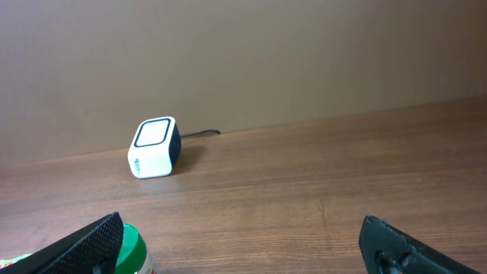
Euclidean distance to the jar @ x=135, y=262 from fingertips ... 185 millimetres
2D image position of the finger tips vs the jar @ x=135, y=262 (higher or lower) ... higher
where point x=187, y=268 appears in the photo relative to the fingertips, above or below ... below
